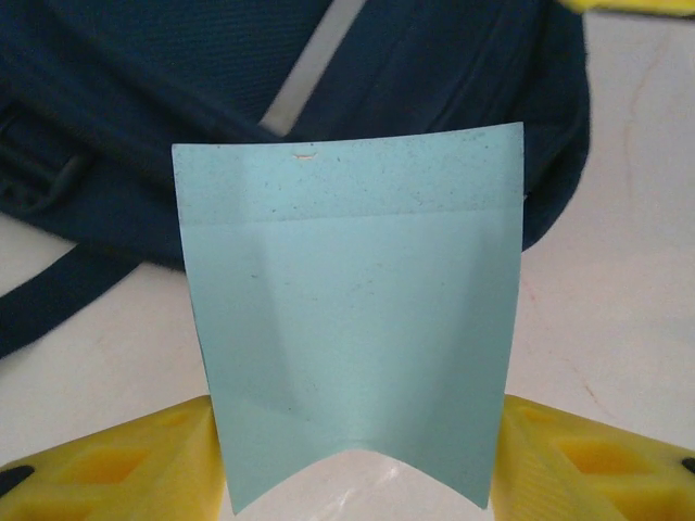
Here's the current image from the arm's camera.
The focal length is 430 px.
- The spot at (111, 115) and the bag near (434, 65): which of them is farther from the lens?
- the bag near (434, 65)
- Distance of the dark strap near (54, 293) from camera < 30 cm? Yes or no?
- yes
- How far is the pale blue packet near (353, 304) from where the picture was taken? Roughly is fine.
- 9 cm
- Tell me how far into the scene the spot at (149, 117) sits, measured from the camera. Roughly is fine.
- 14 cm
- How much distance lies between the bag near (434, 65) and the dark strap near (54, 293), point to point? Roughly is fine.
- 19 cm
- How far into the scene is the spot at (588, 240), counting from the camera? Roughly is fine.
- 30 cm
